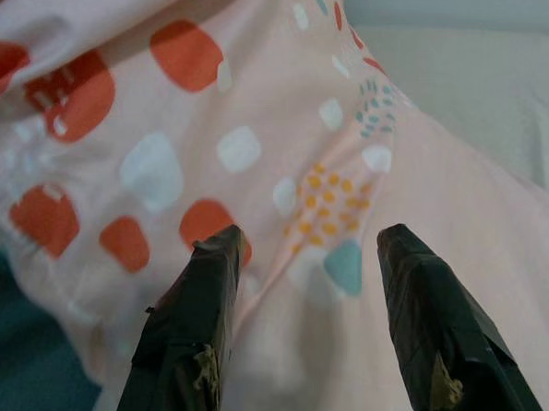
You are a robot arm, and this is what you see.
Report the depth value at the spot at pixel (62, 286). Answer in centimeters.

14.8 centimetres.

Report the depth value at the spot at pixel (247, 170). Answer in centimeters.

16.3 centimetres.

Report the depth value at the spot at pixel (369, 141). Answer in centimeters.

21.6 centimetres.

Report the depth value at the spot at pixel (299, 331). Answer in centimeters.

16.5 centimetres.

